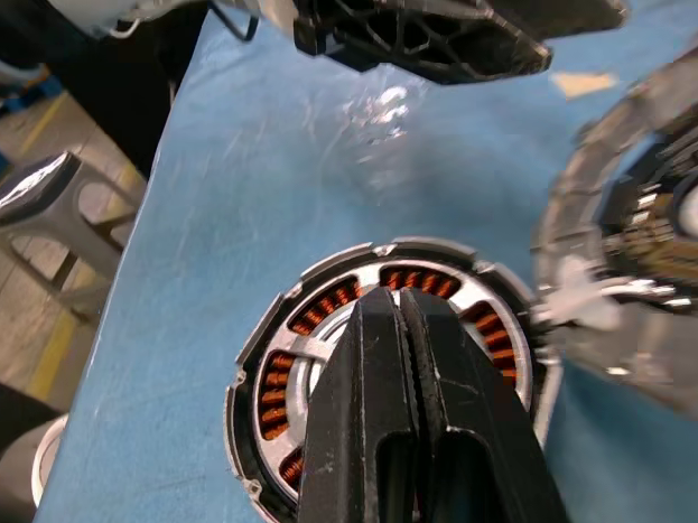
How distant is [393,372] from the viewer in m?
0.068

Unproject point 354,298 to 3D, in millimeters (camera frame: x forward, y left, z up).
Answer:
(148, -2, -13)

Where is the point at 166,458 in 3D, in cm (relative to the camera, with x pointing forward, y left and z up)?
(17.0, 7.1, -7.7)

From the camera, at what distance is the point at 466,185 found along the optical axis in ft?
0.715

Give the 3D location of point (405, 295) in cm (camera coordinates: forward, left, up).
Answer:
(9.4, -1.2, -0.7)

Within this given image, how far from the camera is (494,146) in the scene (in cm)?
23.0

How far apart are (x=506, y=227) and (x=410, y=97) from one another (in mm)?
132

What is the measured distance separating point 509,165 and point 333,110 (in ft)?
0.451

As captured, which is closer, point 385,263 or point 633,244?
point 633,244

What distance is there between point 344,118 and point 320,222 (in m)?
0.097

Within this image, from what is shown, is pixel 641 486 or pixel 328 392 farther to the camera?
pixel 641 486

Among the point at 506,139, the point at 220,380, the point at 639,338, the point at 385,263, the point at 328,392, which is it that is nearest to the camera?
the point at 328,392

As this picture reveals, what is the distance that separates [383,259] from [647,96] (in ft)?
0.283

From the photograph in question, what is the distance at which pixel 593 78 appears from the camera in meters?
0.240

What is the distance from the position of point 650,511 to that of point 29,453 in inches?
13.17

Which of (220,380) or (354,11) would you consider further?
(220,380)

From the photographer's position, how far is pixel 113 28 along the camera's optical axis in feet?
0.728

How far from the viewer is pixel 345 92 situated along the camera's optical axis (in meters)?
0.314

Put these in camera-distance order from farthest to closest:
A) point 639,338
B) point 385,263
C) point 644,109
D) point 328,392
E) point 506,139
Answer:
point 506,139, point 385,263, point 644,109, point 639,338, point 328,392

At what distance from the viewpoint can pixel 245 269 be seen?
0.227 metres

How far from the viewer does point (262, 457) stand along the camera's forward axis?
12.1cm

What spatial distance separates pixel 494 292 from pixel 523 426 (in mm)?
72

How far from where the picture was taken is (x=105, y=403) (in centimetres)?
19.5
